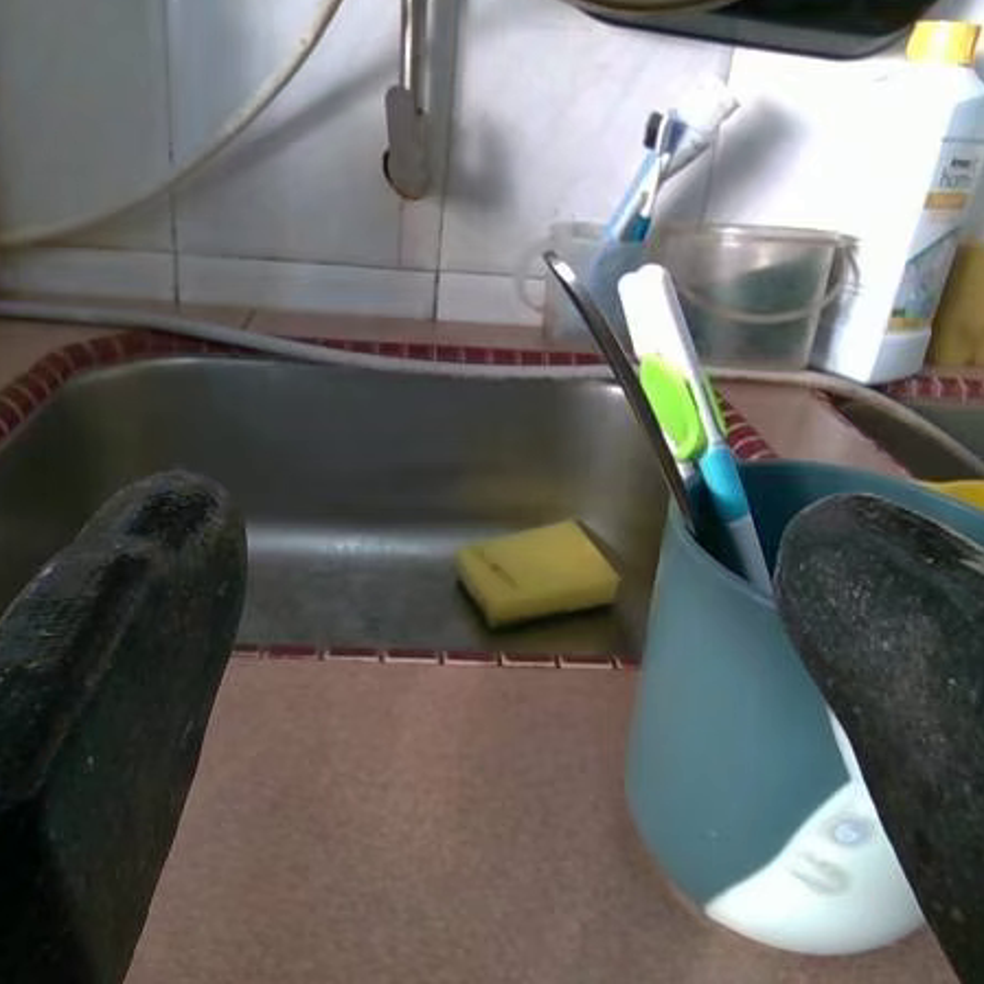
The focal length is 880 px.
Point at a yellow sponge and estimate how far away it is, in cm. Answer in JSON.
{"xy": [538, 568], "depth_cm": 59.0}
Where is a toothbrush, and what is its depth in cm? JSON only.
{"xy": [680, 402], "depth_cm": 20.1}
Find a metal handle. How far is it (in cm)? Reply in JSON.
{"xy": [632, 386], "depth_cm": 20.5}
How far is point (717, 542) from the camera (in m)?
0.211
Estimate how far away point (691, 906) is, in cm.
21.0
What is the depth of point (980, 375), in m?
0.645
